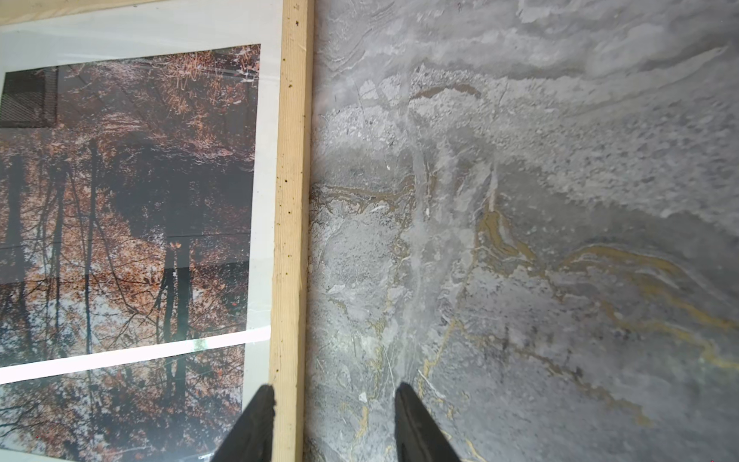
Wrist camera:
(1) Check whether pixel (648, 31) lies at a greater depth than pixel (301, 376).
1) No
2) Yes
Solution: 1) No
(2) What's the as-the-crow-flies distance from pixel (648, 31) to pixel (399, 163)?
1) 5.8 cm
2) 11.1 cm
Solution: 2) 11.1 cm
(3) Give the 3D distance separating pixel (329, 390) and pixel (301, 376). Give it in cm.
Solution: 2.2 cm
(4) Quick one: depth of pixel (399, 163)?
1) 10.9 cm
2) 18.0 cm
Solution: 2) 18.0 cm
